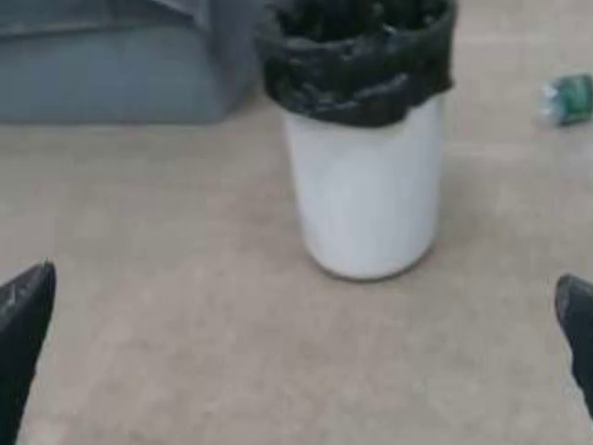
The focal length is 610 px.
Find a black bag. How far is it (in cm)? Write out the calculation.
Position in the image: (356, 53)
Edge pixels: (258, 52), (451, 52)
Size in pixels = 451 − 258 = 193 px
Physical size ≈ 23.7 cm
Depth = focal length × physical size / size in pixels = 610 × 23.7 / 193 = 74.9 cm
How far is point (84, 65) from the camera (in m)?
1.355
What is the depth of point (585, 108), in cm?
101.4
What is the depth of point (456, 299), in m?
0.787
